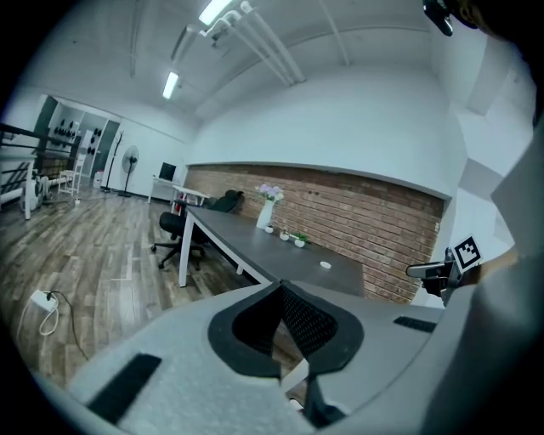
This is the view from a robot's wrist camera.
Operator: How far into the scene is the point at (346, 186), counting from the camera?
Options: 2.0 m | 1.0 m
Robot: 1.0 m
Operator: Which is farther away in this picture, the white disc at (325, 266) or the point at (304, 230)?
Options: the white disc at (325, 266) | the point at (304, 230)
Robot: the point at (304, 230)
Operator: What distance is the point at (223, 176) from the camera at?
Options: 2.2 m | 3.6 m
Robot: 2.2 m
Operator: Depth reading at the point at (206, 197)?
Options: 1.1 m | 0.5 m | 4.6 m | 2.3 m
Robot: 2.3 m
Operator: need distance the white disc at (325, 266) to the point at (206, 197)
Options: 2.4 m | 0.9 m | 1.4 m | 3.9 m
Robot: 2.4 m
